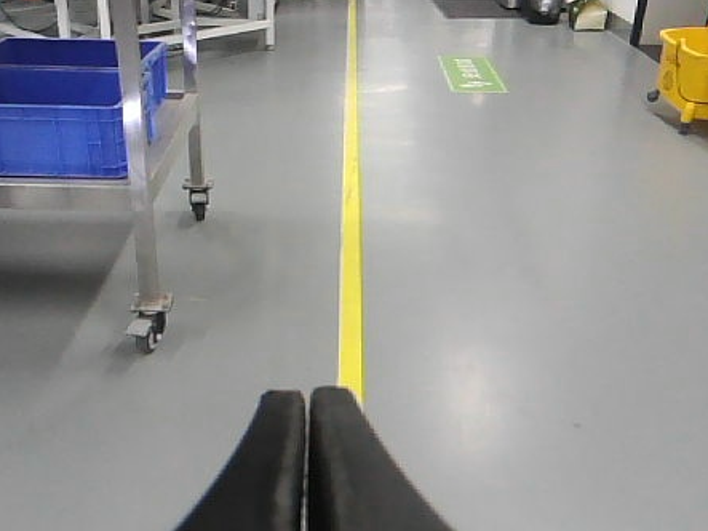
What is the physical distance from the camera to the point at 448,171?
2.877m

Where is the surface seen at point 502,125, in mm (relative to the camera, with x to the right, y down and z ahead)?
(627, -593, 3384)

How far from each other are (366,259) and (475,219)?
45.7 cm

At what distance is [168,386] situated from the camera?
1.685 metres

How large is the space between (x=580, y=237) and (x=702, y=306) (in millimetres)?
439

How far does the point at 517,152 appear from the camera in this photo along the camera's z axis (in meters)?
3.088

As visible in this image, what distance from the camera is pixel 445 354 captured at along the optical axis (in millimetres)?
1843

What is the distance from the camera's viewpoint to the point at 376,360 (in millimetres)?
1804

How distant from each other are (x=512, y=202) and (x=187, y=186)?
106.5 cm

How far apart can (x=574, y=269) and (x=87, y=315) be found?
1.314m

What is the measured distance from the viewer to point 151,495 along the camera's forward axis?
4.599 feet

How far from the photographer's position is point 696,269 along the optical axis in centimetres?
227.2

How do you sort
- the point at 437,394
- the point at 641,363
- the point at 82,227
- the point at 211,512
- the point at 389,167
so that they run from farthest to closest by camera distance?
the point at 389,167 > the point at 82,227 > the point at 641,363 > the point at 437,394 > the point at 211,512

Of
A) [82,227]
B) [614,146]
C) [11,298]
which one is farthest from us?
[614,146]

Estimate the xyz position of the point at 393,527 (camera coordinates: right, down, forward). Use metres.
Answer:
(0.004, 0.026, 0.081)

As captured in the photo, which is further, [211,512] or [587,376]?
[587,376]

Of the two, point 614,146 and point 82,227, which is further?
point 614,146

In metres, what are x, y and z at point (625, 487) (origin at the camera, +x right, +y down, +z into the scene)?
(0.490, 0.401, 1.486)

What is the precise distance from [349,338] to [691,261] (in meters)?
1.068

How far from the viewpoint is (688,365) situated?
1.847 m

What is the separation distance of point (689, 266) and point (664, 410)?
72.1 centimetres

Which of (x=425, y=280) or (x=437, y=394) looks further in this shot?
(x=425, y=280)

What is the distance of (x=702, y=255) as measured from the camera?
7.729 feet
